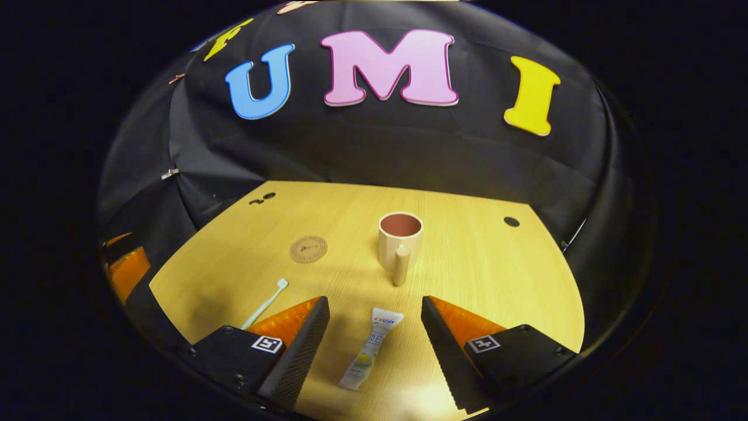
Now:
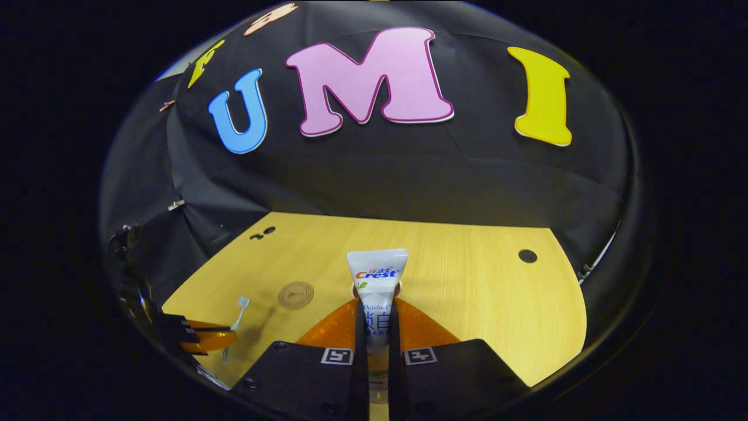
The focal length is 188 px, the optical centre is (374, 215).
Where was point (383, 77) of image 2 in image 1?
[406, 66]
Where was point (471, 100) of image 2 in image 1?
[472, 93]
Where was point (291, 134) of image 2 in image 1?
[312, 103]
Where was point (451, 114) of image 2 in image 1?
[455, 101]
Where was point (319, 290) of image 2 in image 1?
[333, 242]
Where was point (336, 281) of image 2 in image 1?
[348, 234]
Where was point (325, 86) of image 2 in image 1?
[355, 66]
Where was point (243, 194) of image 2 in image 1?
[243, 162]
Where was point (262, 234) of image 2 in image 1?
[261, 199]
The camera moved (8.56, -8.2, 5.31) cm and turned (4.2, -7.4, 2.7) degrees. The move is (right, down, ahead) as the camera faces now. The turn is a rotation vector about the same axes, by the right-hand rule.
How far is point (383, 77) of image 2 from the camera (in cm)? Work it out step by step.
In image 1: (406, 66)
Lens distortion: too large to triangulate
Depth ≈ 28.4 cm
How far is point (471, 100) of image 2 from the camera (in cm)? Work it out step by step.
In image 1: (472, 93)
Lens distortion: too large to triangulate
Depth ≈ 27.6 cm
